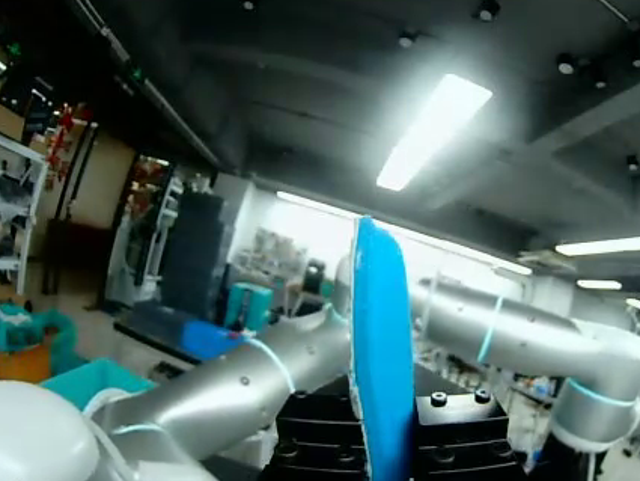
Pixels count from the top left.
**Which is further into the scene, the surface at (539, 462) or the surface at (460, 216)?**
surface at (460, 216)

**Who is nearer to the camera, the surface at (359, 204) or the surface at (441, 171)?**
surface at (441, 171)

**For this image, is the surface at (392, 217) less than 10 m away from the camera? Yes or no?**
Yes

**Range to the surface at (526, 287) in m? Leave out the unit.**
5.70

